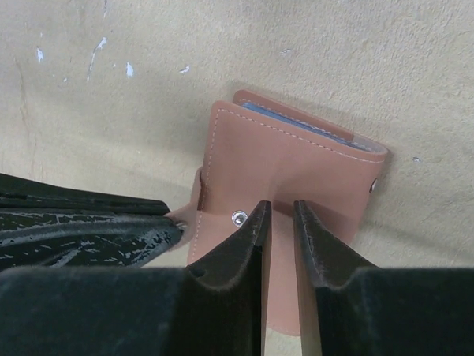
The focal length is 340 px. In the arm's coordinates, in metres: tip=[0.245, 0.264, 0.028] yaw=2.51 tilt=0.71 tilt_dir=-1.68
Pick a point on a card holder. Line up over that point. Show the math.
Card holder: at (285, 158)
Spot straight below the gripper: (288, 201)
Gap right in the picture ~ -0.001 m
Gap up in the picture ~ 0.020 m
Picture right, in the arm's axes = (cos(yaw), sin(yaw)) = (cos(2.51), sin(2.51)) = (-0.807, 0.590)
Picture up, in the arm's axes = (-sin(yaw), cos(yaw)) = (-0.590, -0.807)
Move = gap right * picture right + gap up * picture up = -0.001 * (-0.807, 0.590) + 0.020 * (-0.590, -0.807) = (-0.011, -0.017) m
Target = tip + move = (0.245, 0.264) + (-0.011, -0.017) = (0.234, 0.247) m
Distance to move = sqrt((-0.011)**2 + (-0.017)**2) = 0.02025 m
Lined up before moving (within 0.02 m)? 0.02025 >= 0.02, so no
